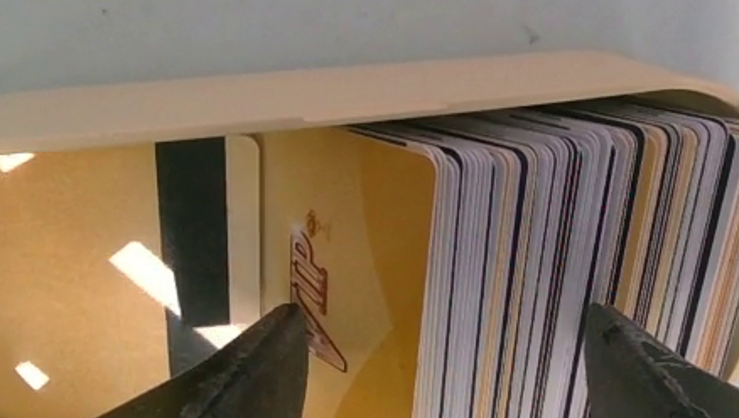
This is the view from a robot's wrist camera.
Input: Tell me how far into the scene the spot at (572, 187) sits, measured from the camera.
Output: 12.9 centimeters
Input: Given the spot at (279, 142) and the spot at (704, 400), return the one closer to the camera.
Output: the spot at (704, 400)
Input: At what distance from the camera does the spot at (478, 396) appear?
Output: 14.1 centimeters
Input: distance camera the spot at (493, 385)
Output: 14.1 centimeters
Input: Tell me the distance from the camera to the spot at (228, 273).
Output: 16.3 centimeters
